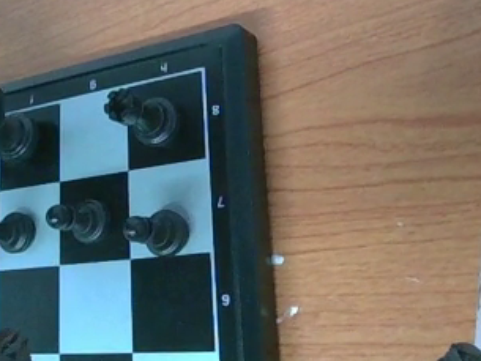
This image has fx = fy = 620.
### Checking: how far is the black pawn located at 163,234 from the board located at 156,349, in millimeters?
~39mm

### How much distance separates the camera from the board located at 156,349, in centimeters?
I'd estimate 20cm.

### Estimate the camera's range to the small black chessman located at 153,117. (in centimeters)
Depth: 21cm.

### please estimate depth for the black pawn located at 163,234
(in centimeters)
The camera is 20cm from the black pawn located at 163,234.

